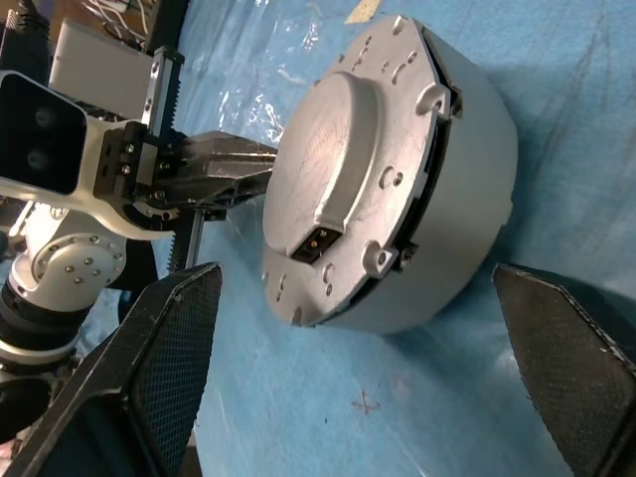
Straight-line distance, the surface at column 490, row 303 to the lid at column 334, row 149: 2.3 inches.
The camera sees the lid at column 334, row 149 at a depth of 3.8 inches.
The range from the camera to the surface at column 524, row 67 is 4.4 inches.
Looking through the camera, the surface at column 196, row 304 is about 3.2 inches away.
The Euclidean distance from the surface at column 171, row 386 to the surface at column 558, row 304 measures 2.9 inches.
